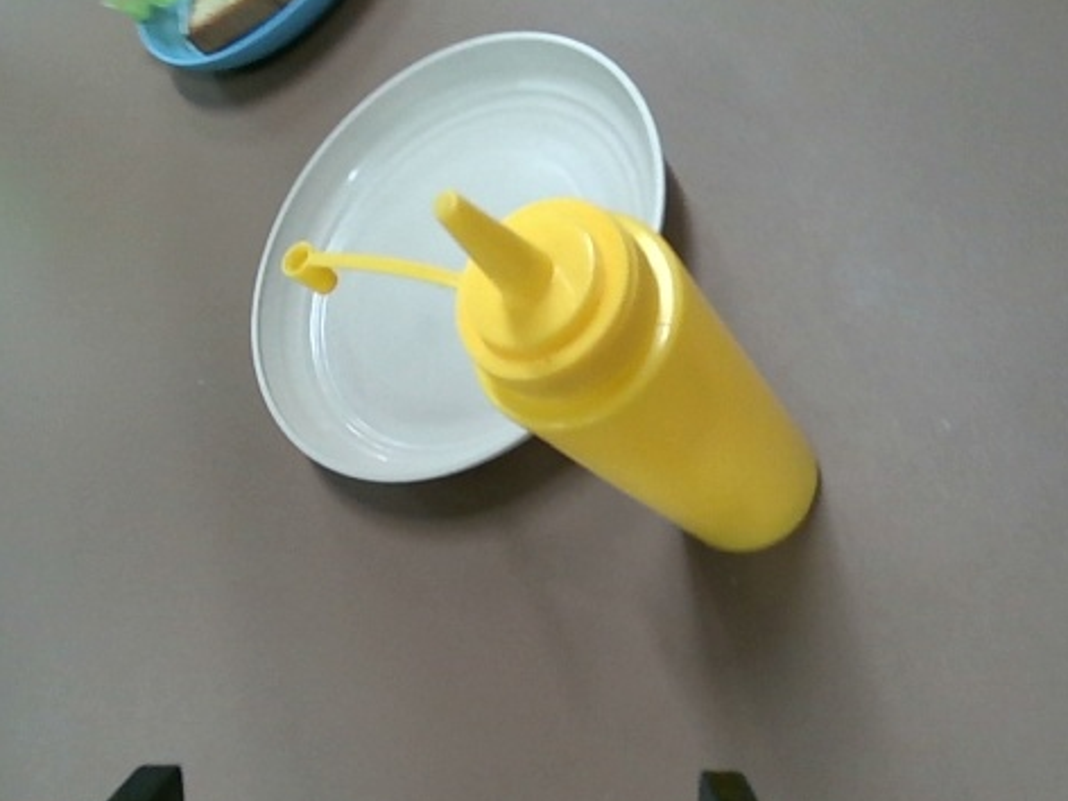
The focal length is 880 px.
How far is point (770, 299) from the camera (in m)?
0.303
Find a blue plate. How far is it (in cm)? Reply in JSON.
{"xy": [164, 28], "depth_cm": 52.6}
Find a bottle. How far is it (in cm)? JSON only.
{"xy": [596, 342], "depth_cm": 15.7}
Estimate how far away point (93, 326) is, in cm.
50.9
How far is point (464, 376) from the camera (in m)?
0.353
